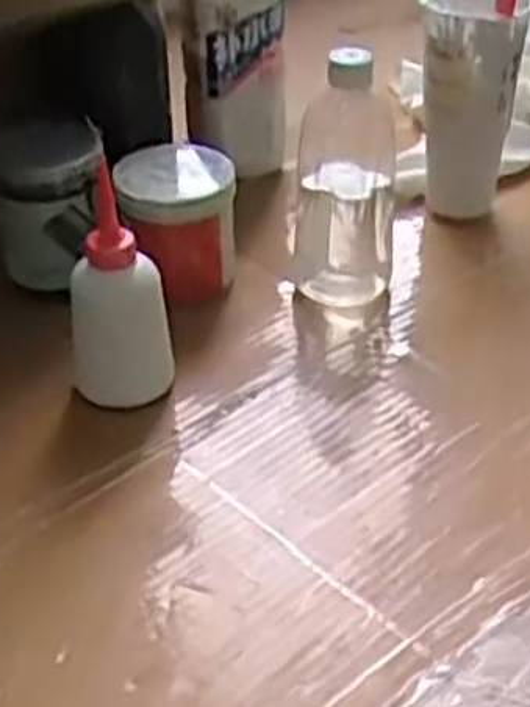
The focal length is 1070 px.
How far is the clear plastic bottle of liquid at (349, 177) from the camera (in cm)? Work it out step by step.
Opposite edges: (350, 46), (339, 308)
Actual span ≈ 19.0 cm
Span in the image = √((350 − 339)² + (308 − 46)²) = 262 px
Depth = focal length × actual span / span in the image = 1070 × 19.0 / 262 = 77.6 cm
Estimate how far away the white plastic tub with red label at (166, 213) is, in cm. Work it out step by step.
Opposite edges: (174, 143), (174, 302)
Actual span ≈ 11.6 cm
Span in the image = 302 − 143 = 159 px
Depth = focal length × actual span / span in the image = 1070 × 11.6 / 159 = 78.1 cm
